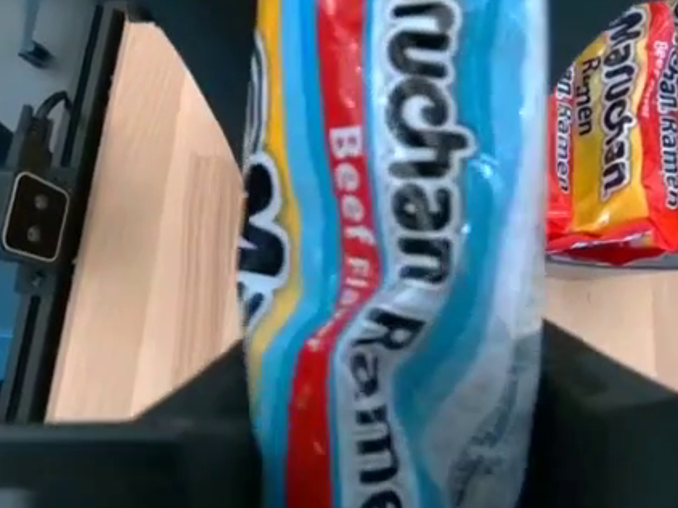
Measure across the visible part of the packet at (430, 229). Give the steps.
Physical size ≈ 3.4 cm
Opposite edges: (246, 225), (540, 232)
Size in the image = √((540 − 246)² + (232 − 225)²) = 294 px
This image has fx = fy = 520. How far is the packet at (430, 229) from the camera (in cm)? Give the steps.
Depth = focal length × physical size ÷ size in the image = 520 × 3.4 ÷ 294 = 6.0 cm
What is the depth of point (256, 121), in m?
0.063
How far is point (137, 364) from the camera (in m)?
0.285
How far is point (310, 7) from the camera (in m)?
0.058
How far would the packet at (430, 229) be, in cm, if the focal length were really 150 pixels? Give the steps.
Depth = focal length × physical size ÷ size in the image = 150 × 3.4 ÷ 294 = 1.7 cm
